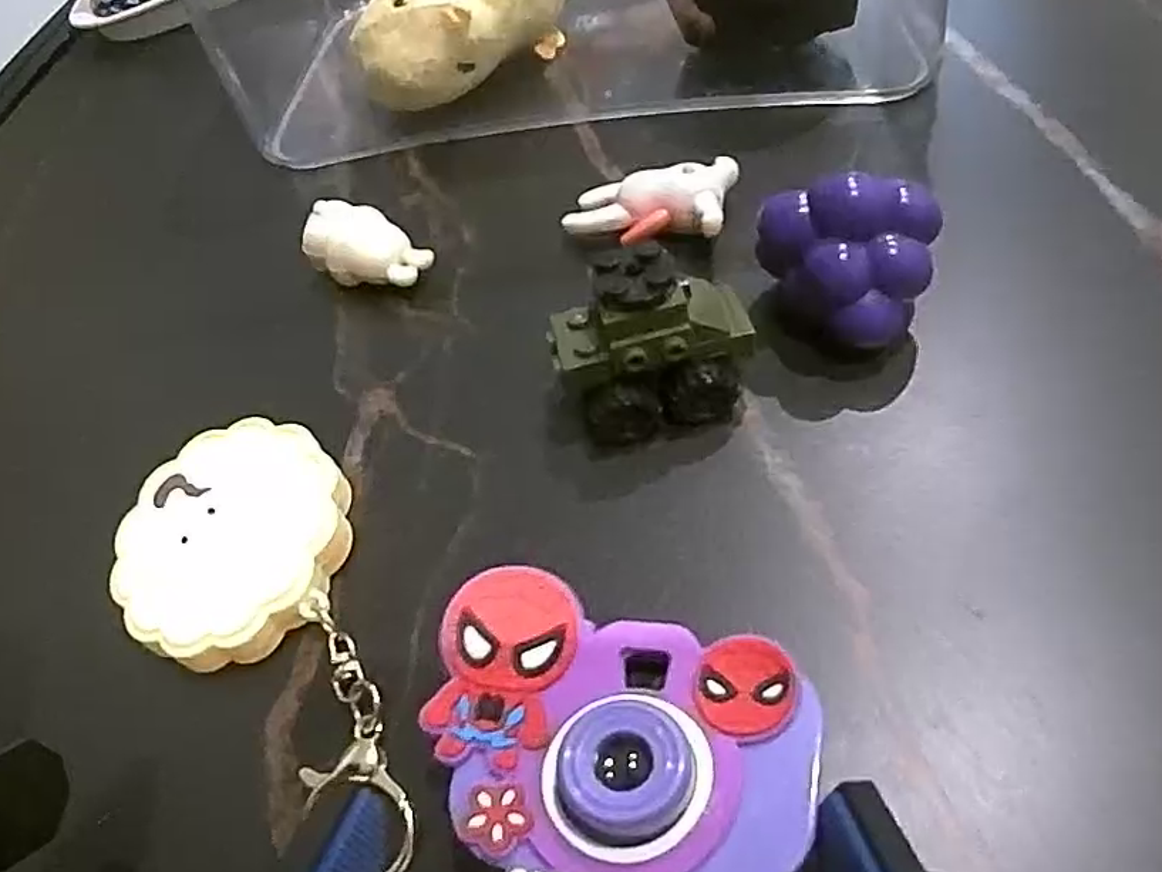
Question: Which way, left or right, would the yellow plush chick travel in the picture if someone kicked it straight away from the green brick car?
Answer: left

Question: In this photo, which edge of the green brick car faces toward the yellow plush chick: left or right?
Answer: left

